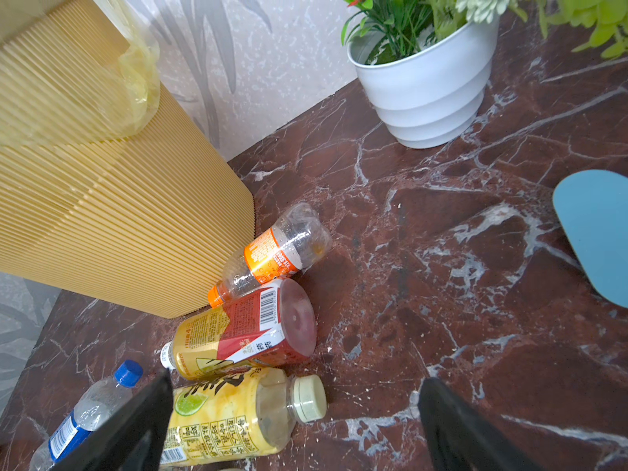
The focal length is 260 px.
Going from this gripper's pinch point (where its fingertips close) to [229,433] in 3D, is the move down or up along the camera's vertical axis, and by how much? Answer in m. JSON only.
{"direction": "down", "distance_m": 0.095}

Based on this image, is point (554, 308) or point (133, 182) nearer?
point (554, 308)

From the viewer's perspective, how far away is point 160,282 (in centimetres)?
29.9

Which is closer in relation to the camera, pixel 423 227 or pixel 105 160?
pixel 105 160

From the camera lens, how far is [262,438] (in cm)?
19.7

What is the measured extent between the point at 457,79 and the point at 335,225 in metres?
0.174

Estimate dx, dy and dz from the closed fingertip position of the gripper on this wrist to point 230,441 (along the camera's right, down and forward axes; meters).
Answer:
(-0.057, 0.101, 0.109)

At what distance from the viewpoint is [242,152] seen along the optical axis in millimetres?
531

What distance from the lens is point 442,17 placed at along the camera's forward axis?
22.3cm

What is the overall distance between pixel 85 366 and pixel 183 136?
0.435 meters

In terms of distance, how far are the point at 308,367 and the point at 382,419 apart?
0.251 feet

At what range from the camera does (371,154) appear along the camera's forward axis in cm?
35.7

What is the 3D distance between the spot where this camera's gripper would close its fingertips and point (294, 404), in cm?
13.6

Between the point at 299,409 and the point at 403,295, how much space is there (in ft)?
0.417

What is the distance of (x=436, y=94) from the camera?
0.818 ft

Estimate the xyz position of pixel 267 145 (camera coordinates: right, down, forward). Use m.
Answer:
(-0.092, -0.159, 0.498)

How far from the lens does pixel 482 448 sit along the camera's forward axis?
6.6 cm

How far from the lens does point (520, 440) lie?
175mm

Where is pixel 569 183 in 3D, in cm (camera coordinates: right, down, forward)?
(18.6, -3.6, 21.2)

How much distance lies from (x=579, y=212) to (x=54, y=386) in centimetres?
76.7

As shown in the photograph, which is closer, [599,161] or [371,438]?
[371,438]

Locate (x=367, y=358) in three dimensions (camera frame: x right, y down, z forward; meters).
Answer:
(0.046, 0.101, 0.237)

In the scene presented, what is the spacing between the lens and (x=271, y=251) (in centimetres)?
27.6

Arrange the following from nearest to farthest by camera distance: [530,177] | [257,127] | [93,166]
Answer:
1. [93,166]
2. [530,177]
3. [257,127]

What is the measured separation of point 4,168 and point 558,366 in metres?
0.388

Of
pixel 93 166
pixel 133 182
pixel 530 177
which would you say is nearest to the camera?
pixel 93 166

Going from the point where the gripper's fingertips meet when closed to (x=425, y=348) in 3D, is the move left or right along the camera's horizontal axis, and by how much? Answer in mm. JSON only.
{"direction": "right", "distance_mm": 98}
